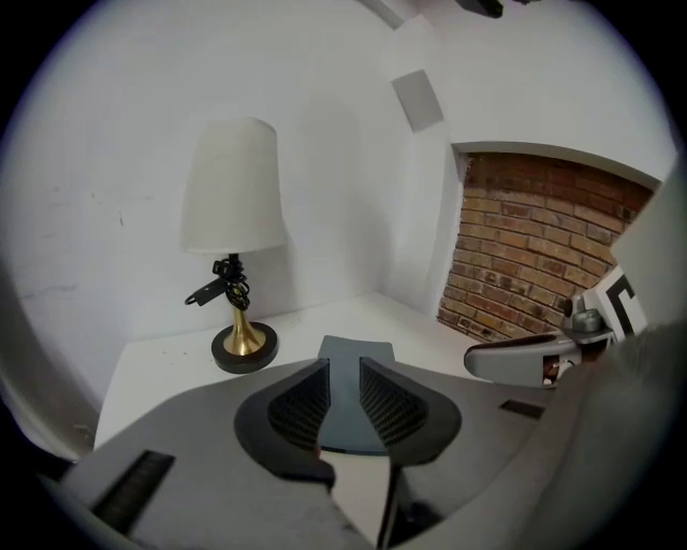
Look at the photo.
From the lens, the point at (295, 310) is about 45 cm away.
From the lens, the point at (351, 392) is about 23 cm away.
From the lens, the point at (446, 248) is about 65 cm away.
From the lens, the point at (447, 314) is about 72 cm away.
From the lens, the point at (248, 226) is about 17 cm away.
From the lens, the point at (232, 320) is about 34 cm away.
